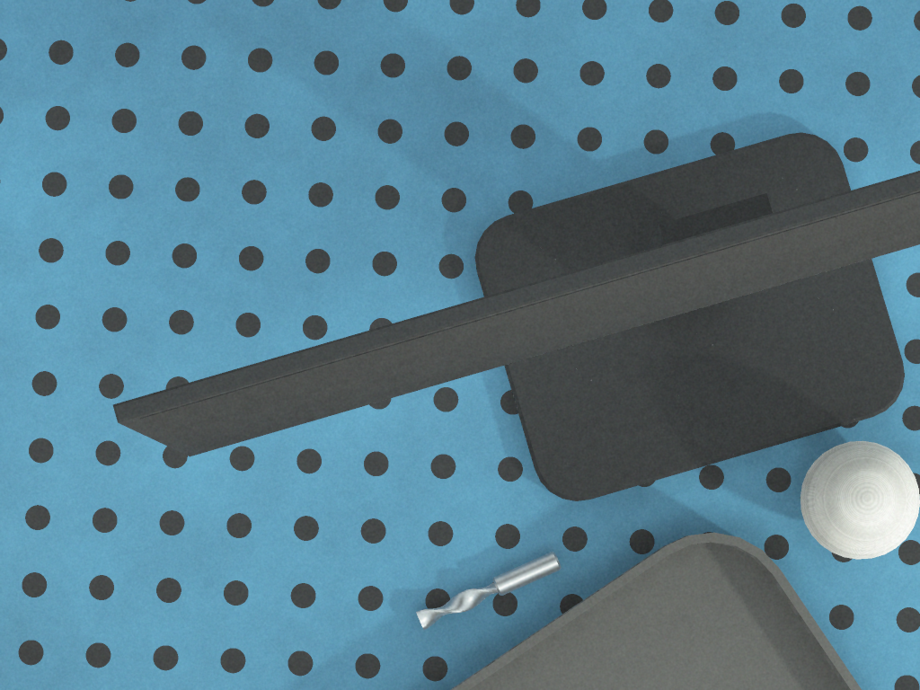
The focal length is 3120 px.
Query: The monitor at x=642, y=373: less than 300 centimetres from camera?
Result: yep
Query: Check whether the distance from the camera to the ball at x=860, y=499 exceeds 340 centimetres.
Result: nope
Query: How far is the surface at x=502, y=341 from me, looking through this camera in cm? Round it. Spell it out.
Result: one hundred fifty centimetres
